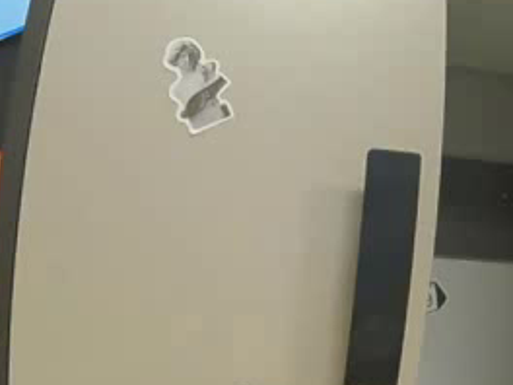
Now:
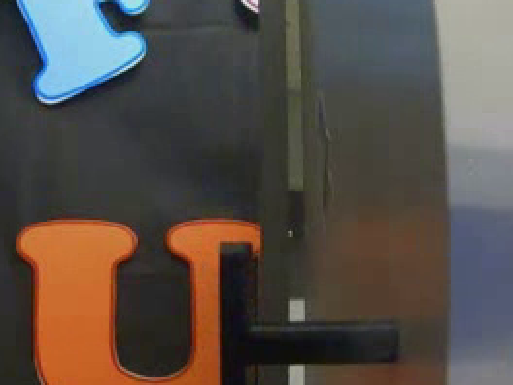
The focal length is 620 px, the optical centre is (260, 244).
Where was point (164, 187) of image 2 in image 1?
hidden
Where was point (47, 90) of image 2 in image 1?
out of view
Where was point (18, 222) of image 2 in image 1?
out of view
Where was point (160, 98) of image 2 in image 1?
hidden
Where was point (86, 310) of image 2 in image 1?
out of view
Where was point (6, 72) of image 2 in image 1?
out of view
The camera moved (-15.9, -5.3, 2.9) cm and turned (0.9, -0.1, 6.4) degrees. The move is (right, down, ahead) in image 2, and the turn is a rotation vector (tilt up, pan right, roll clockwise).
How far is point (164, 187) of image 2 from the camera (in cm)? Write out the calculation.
In image 1: hidden, so can't triangulate
Depth ≈ 75.7 cm
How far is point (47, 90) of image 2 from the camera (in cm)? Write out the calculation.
In image 1: out of view, so can't triangulate
Depth ≈ 75.1 cm
